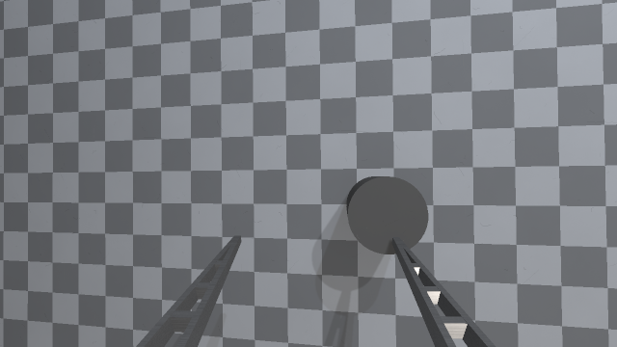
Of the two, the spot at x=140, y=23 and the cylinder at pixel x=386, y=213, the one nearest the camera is the cylinder at pixel x=386, y=213.
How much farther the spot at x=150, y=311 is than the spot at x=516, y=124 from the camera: 41 millimetres.
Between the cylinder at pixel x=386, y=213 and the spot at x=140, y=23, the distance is 279 millimetres.
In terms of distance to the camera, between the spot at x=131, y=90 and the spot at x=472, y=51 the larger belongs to the spot at x=131, y=90.
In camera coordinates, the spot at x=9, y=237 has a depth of 250 millimetres.
